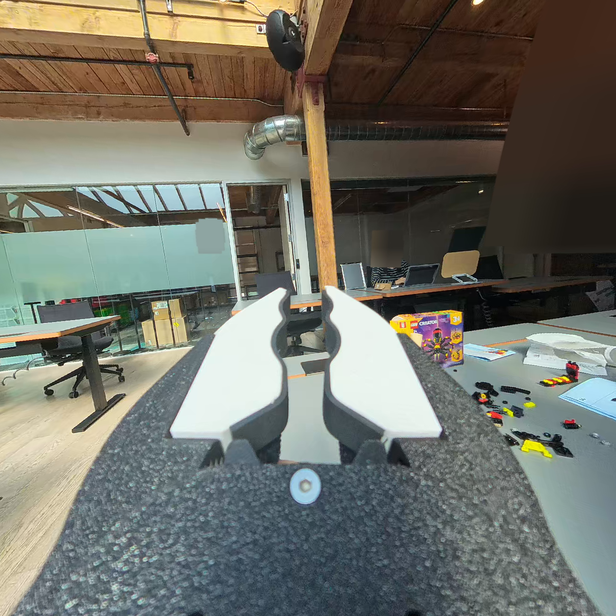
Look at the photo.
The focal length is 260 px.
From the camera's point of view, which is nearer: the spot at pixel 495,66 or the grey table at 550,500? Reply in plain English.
The grey table at 550,500, it seems.
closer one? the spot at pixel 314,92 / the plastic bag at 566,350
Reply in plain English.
The plastic bag at 566,350 is closer.
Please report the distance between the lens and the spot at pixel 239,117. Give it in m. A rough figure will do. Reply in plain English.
Estimated at 3.7 m.
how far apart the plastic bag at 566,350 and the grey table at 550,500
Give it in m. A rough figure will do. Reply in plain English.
I get 0.5 m.
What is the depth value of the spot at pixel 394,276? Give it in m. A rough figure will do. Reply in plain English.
It's about 2.8 m away.
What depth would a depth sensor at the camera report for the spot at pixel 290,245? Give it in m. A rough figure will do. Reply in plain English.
Depth: 4.2 m.
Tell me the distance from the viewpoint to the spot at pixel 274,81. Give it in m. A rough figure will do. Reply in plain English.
About 3.4 m from the camera.
